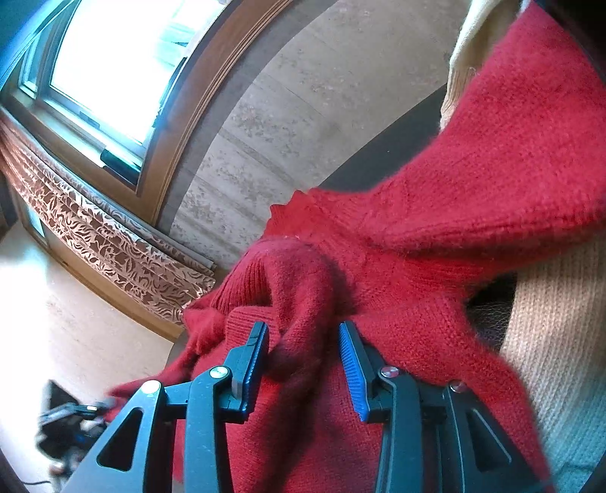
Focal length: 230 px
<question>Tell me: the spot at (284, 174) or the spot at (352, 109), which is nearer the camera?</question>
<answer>The nearer one is the spot at (352, 109).</answer>
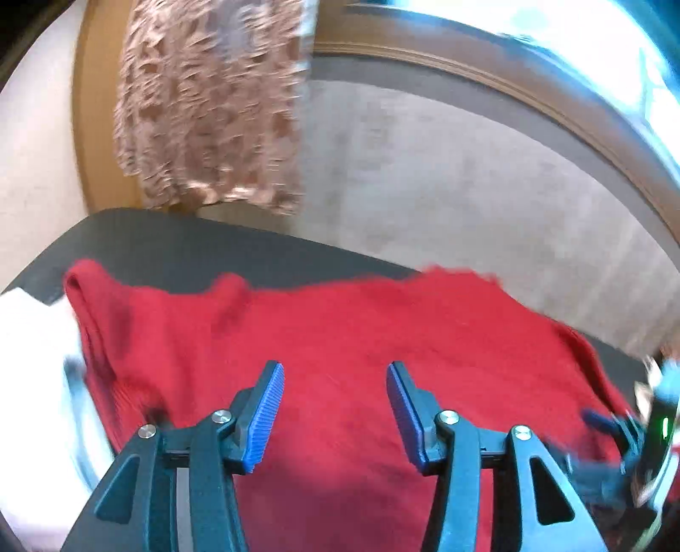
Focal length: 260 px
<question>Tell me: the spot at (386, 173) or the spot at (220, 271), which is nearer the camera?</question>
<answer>The nearer one is the spot at (220, 271).</answer>
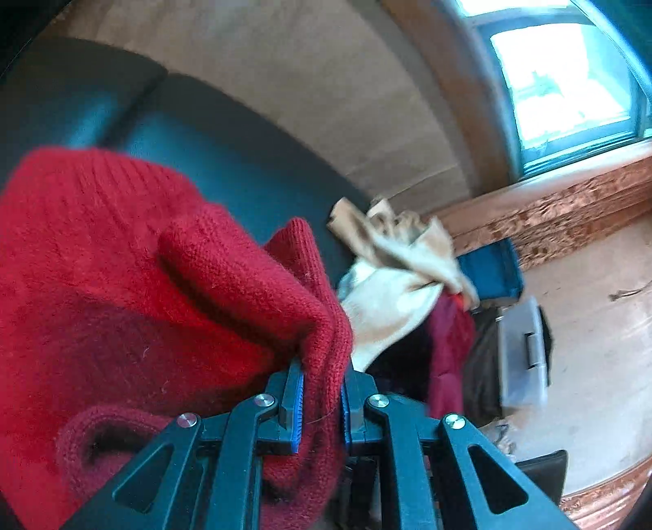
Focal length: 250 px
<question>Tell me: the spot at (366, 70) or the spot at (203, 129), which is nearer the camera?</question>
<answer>The nearer one is the spot at (203, 129).</answer>
